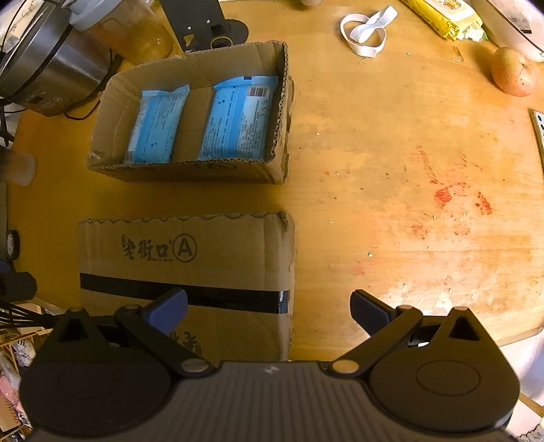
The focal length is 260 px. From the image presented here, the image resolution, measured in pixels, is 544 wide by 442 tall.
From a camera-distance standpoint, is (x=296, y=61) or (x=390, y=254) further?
(x=296, y=61)

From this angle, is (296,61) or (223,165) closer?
(223,165)

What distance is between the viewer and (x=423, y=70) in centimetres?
24.4

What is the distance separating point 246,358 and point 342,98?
28.0 centimetres

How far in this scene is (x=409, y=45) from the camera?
249mm

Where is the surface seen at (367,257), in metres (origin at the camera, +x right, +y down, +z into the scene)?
(0.098, 0.037, 0.248)

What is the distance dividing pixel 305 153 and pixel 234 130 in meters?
0.079

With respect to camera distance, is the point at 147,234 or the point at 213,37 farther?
the point at 213,37

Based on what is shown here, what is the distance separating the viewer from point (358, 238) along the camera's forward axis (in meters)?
0.251

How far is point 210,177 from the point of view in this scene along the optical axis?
0.857ft

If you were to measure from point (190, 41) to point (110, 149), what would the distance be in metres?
0.169

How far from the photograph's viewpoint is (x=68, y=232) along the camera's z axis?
1.076 ft

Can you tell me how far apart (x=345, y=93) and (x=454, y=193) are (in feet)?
0.555

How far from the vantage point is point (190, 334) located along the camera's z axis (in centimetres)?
18.8

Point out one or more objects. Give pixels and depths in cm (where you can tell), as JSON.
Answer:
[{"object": "open cardboard box", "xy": [108, 111], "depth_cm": 25.3}, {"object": "white strap", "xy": [366, 29], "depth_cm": 23.6}, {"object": "closed cardboard box", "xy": [188, 252], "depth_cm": 19.1}, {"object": "apple", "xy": [514, 70]}, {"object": "steel cooker", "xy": [42, 68]}, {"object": "yellow pack", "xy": [440, 15]}]

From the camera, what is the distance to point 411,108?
0.808ft

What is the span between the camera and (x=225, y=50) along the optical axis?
217 mm

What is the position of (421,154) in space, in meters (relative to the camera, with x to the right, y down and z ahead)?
(0.166, -0.075, 0.242)
